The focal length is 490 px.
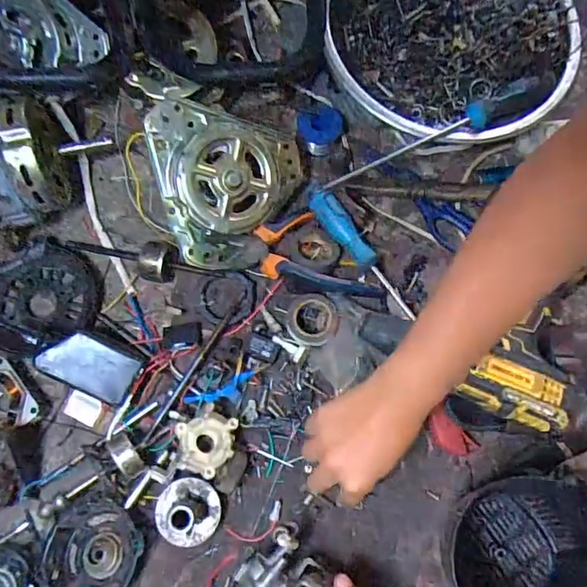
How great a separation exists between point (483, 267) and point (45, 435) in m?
0.440

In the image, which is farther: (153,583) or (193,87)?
(193,87)

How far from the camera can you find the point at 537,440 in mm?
477

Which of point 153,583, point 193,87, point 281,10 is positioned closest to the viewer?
point 153,583

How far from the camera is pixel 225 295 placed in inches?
21.00

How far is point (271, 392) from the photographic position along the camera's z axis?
0.500 m

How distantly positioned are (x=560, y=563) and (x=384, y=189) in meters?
0.395

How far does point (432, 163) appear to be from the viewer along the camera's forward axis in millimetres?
593

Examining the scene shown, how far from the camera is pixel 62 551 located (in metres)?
0.449

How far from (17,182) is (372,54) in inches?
16.74

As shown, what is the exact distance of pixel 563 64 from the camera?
53.0 centimetres

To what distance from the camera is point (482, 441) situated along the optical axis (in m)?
0.486

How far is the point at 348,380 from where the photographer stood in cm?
48.9

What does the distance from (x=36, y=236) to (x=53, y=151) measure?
9.5 cm

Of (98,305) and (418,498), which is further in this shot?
(98,305)

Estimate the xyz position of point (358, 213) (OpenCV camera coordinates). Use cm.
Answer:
(6.9, -8.5, 52.4)

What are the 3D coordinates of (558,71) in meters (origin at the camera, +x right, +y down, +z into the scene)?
(0.285, -0.240, 0.529)

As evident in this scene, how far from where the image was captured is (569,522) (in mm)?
442

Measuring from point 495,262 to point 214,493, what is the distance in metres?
0.320

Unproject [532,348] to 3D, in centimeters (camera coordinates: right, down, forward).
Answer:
(21.8, 5.0, 44.7)

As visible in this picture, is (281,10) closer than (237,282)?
No

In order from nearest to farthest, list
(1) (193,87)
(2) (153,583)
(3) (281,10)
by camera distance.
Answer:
(2) (153,583)
(1) (193,87)
(3) (281,10)

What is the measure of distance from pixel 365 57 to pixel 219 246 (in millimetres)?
299
